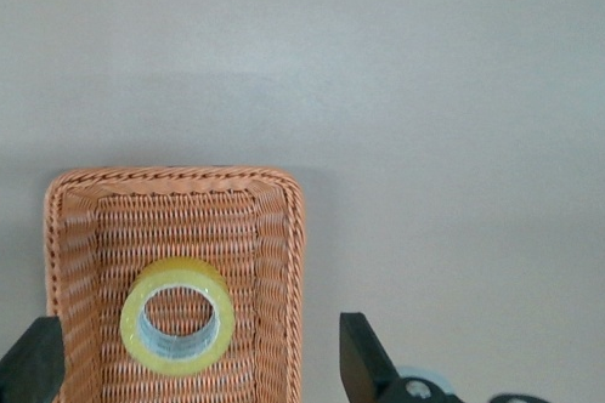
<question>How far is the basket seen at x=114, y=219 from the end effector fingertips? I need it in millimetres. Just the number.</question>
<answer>348</answer>
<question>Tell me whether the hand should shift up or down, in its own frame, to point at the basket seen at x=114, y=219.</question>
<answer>down</answer>
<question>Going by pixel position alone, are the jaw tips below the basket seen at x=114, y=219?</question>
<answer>yes</answer>
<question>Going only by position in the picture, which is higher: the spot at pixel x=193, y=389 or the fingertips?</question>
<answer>the fingertips</answer>
